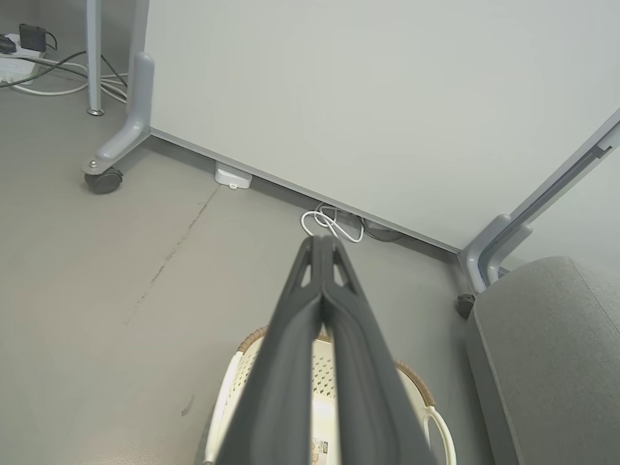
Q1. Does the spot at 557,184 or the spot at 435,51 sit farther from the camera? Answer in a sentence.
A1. Of the pair the spot at 557,184 and the spot at 435,51, the one farther out is the spot at 557,184.

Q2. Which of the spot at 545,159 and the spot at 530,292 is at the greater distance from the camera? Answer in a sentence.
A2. Of the spot at 545,159 and the spot at 530,292, the one farther from the camera is the spot at 545,159.

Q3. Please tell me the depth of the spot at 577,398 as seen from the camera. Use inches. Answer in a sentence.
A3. The distance between the lens and the spot at 577,398 is 16.3 inches.

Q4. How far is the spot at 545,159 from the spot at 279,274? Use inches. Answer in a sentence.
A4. From the spot at 545,159 to the spot at 279,274 it is 26.7 inches.

